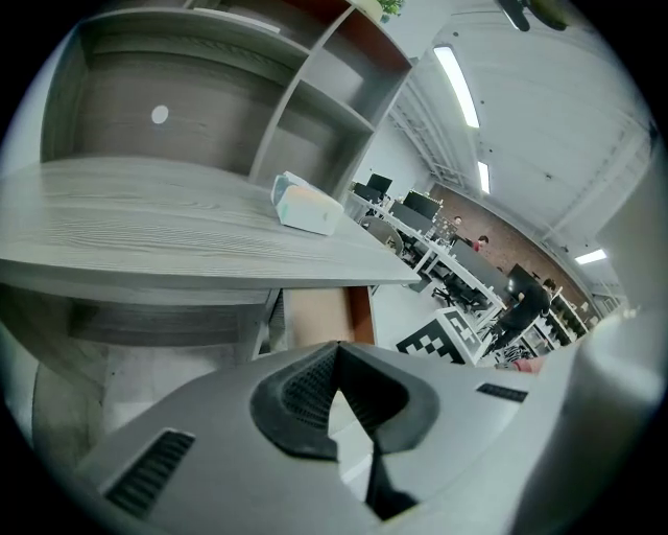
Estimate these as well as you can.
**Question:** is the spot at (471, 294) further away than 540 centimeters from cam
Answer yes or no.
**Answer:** No.

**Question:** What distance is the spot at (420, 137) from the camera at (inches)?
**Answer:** 104.0 inches, roughly.

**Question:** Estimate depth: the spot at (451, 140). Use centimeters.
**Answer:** Its depth is about 214.3 centimeters.

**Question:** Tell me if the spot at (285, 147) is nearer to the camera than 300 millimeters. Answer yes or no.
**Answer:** No.

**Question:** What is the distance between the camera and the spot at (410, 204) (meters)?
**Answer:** It's 2.199 meters away.

